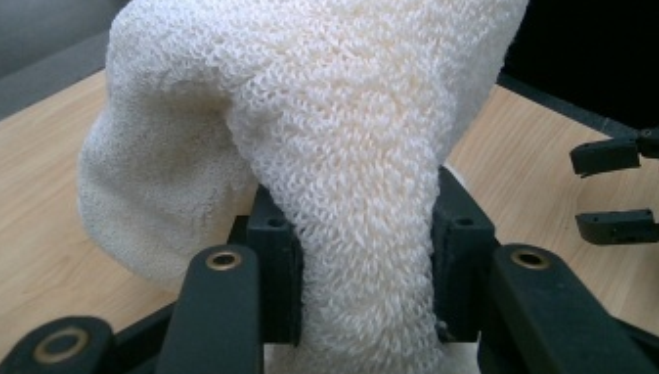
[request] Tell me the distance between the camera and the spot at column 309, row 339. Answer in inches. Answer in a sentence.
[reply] Seen from the camera, the spot at column 309, row 339 lies at a depth of 3.3 in.
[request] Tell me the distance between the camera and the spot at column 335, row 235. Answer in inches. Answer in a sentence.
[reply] Seen from the camera, the spot at column 335, row 235 lies at a depth of 3.2 in.
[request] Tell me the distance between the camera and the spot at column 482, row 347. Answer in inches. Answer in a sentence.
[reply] Seen from the camera, the spot at column 482, row 347 lies at a depth of 3.2 in.
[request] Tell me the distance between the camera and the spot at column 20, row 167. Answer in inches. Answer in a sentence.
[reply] Seen from the camera, the spot at column 20, row 167 lies at a depth of 14.2 in.
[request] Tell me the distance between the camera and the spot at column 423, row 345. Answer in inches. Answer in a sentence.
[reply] Seen from the camera, the spot at column 423, row 345 lies at a depth of 3.2 in.
